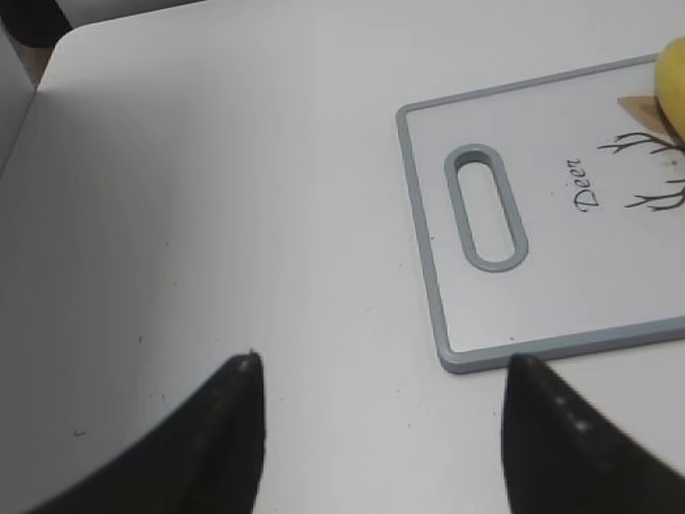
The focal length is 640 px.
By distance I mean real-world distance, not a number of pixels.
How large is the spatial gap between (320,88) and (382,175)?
0.124 metres

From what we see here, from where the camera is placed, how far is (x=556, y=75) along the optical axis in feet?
1.565

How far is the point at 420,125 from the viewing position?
0.479m

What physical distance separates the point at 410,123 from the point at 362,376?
0.685 ft

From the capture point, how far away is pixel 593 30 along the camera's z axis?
501 millimetres

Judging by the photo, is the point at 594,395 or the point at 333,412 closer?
the point at 594,395

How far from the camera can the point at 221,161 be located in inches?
20.05

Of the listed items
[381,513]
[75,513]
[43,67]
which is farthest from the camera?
[43,67]

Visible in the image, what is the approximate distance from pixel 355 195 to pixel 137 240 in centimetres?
16.4

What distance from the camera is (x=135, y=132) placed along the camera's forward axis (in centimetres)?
55.7

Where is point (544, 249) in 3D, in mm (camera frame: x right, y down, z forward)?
(124, -4, 389)

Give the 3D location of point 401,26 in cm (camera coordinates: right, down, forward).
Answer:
(5.2, -20.5, 56.4)

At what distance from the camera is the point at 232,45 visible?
0.606 meters

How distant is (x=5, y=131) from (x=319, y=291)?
348 mm

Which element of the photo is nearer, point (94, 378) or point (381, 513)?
point (381, 513)

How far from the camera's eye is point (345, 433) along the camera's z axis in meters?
0.353

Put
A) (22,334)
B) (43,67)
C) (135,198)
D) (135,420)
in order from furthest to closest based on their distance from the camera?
(43,67) → (135,198) → (22,334) → (135,420)

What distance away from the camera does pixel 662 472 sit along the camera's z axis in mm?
79

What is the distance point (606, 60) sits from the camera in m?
0.476

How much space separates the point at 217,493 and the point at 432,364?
28.0 centimetres

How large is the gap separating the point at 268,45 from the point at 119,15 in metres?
0.226

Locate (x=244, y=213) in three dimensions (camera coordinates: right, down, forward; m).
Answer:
(-0.071, -0.032, 0.469)

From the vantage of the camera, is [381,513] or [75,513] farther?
[381,513]
